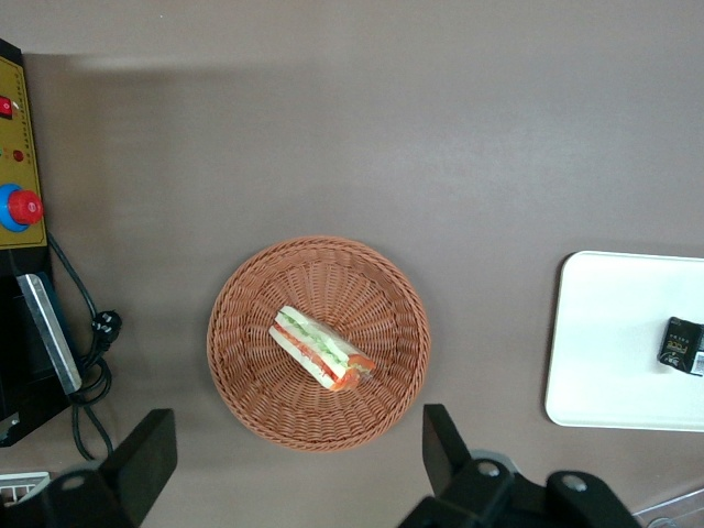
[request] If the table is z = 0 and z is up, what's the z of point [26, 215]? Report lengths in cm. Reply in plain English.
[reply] Relative to the table, the height of point [26, 215] is 7.1 cm.
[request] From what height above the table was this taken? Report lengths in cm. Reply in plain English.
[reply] The camera is 60.4 cm above the table.
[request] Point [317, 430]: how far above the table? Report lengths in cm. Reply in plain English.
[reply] Relative to the table, the height of point [317, 430] is 3.7 cm.
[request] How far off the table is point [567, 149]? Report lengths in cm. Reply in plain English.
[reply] Point [567, 149] is 0.0 cm above the table.
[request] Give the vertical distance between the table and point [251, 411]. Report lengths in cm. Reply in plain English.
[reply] Relative to the table, the height of point [251, 411] is 4.4 cm.
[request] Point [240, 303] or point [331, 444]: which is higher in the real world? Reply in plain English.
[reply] The one that's higher is point [331, 444].
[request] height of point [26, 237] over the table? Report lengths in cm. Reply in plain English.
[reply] Measured up from the table, point [26, 237] is at 5.1 cm.
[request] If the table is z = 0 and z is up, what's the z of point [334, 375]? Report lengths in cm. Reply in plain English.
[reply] Relative to the table, the height of point [334, 375] is 12.0 cm.
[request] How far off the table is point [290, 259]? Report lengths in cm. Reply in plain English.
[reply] Relative to the table, the height of point [290, 259] is 2.9 cm.
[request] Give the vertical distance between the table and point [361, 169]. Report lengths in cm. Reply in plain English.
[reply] Measured up from the table, point [361, 169] is at 0.0 cm.
